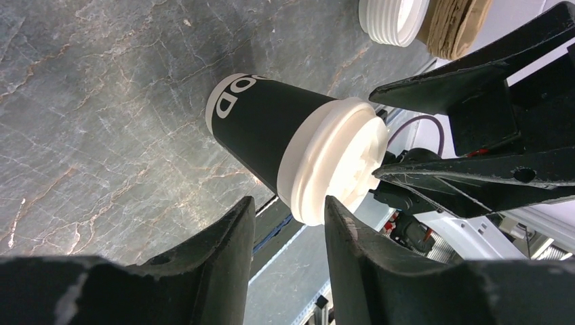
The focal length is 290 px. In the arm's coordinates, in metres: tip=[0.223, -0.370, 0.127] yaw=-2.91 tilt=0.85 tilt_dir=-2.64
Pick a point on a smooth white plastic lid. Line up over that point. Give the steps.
Smooth white plastic lid: at (390, 17)
Going straight down, the gripper lands at: (169, 121)
Gap right in the image ≈ 0.232 m
Gap up in the image ≈ 0.037 m
Image right, in the arm's axes = (cos(yaw), sin(yaw)) = (cos(-2.91), sin(-2.91)) = (-0.973, -0.230)
Image up, in the arm's axes = (-sin(yaw), cos(yaw)) = (0.230, -0.973)
Move = gap right * image right + gap up * image up = 0.232 * (-0.973, -0.230) + 0.037 * (0.230, -0.973) = (-0.217, -0.089) m
New position = tip + move = (0.223, -0.370) + (-0.217, -0.089) = (0.006, -0.459) m
Distance to move = sqrt((-0.217)^2 + (-0.089)^2) = 0.235 m
Lined up before moving (within 0.02 m)? 0.235 >= 0.02, so no
